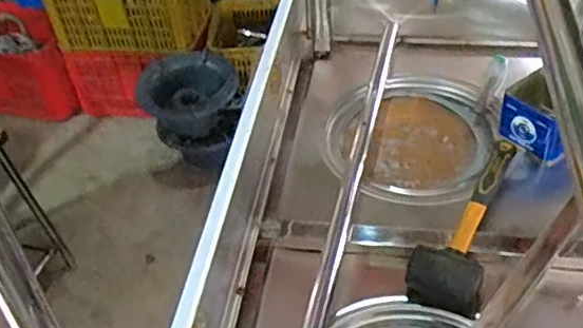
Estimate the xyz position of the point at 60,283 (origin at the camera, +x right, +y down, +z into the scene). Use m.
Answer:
(-0.752, 0.389, 2.081)

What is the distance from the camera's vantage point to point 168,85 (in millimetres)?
2315

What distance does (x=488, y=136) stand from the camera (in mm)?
1140

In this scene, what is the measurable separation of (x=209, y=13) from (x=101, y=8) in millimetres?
397

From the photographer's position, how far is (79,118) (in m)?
2.625

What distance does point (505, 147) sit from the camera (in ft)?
3.351

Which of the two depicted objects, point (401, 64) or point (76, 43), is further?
point (76, 43)

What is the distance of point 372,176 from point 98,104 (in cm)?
178.9

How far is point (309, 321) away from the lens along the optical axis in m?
0.818

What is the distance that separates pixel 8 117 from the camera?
8.360 ft

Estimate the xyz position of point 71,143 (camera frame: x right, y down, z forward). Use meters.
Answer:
(-0.913, -0.083, 2.647)

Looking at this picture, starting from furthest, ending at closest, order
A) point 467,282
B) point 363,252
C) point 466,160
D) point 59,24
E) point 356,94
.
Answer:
point 59,24 > point 356,94 > point 466,160 > point 363,252 > point 467,282

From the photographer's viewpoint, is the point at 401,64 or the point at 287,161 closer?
the point at 287,161

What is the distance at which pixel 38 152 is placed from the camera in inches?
100.82

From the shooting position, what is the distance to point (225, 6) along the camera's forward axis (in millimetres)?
2473

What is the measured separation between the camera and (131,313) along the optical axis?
1.993m

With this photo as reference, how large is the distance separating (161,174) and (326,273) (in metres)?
1.559

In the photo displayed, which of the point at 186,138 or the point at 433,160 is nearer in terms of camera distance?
the point at 433,160

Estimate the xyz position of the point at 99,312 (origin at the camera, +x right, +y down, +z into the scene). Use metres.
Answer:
(-0.605, 0.470, 2.014)

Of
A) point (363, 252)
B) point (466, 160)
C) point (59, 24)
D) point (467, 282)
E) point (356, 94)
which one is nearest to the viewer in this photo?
point (467, 282)

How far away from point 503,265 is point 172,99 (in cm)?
162.0

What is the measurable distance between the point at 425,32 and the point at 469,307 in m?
0.638

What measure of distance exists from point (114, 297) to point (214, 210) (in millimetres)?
1411
